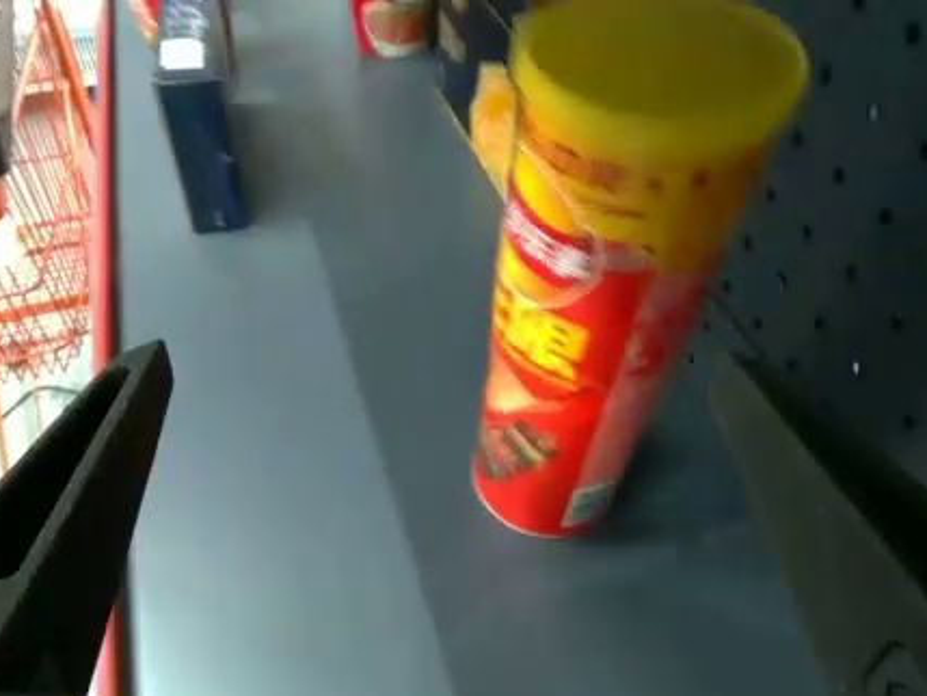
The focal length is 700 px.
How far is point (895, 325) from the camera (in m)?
0.273
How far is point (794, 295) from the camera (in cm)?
31.6
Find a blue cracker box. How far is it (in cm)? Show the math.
Position in the image: (195, 33)
Edges: (165, 119), (227, 112)
Size in pixels = sqrt((227 - 165)^2 + (119 - 112)^2) = 62 px
Physical size ≈ 3.7 cm
Distance from the camera = focal length * physical size / size in pixels = 700 * 3.7 / 62 = 41.8 cm
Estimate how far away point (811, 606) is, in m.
0.094
